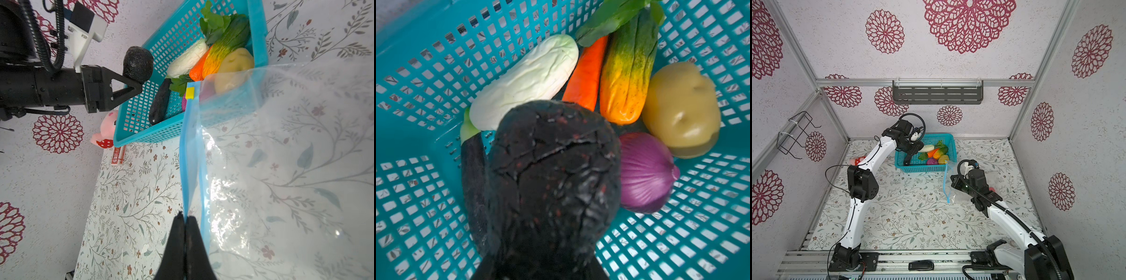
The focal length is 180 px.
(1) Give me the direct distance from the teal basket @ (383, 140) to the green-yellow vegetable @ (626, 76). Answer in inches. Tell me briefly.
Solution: Best guess: 9.1 inches.
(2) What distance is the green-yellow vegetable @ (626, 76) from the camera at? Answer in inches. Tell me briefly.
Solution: 7.2 inches, roughly.
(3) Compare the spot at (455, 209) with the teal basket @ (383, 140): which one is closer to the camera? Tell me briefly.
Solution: The teal basket @ (383, 140) sits closer.
